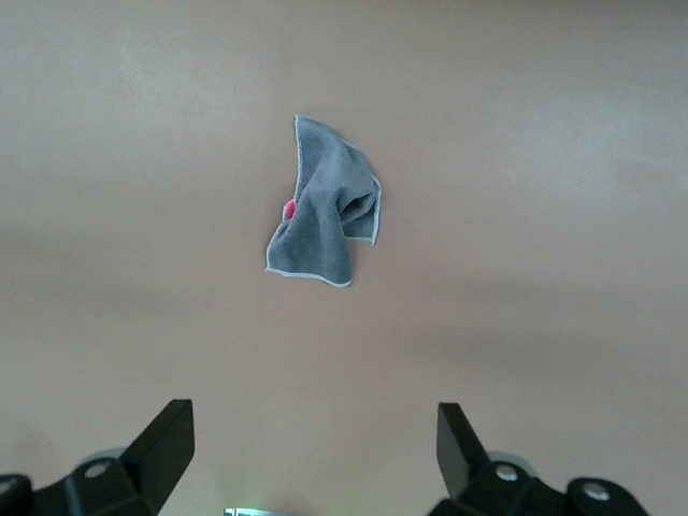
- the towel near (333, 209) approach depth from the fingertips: 36.1 centimeters
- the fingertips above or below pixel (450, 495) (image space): above
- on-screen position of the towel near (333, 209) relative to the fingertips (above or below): above
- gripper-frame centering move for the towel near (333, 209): left by 0.2 centimeters / up by 8.1 centimeters
